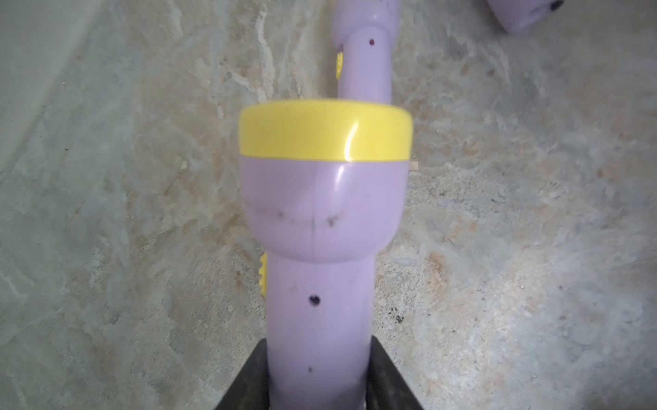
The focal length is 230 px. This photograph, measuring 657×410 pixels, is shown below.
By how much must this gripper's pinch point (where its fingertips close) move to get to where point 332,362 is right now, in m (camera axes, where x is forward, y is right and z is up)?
(-0.026, 0.004, 0.009)

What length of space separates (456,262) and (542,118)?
0.108 metres

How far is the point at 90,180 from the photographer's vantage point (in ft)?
0.681

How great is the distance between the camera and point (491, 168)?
15.7 centimetres

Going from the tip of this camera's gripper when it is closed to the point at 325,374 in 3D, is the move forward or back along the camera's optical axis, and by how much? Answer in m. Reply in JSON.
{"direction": "back", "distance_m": 0.026}

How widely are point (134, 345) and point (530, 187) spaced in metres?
0.317

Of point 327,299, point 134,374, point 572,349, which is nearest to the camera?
point 327,299

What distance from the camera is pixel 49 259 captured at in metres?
0.209

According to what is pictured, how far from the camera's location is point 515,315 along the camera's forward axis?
0.489 feet

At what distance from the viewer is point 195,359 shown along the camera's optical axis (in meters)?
0.179

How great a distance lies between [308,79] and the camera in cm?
18.2

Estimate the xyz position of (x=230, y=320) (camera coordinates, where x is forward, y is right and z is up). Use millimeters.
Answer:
(177, -68, -75)

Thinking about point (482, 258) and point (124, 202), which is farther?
point (124, 202)

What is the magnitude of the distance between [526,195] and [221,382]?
25.0 cm

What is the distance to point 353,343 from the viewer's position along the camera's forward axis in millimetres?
71

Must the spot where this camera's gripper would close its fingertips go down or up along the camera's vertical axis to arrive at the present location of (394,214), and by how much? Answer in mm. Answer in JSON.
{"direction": "up", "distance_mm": 51}

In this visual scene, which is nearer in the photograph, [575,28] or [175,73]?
[575,28]

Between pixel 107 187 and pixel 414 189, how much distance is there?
10.21 inches

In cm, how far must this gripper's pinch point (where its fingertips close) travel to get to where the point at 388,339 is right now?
8.5

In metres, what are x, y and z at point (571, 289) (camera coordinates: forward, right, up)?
(0.146, 0.160, -0.044)

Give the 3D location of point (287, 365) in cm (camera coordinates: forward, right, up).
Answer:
(7.1, -1.0, -4.4)

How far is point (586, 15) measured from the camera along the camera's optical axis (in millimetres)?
156

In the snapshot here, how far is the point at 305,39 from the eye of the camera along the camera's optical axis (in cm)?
18.5

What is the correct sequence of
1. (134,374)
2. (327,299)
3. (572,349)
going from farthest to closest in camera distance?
1. (134,374)
2. (572,349)
3. (327,299)

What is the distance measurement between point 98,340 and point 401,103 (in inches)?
12.00

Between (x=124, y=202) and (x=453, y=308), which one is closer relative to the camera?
(x=453, y=308)
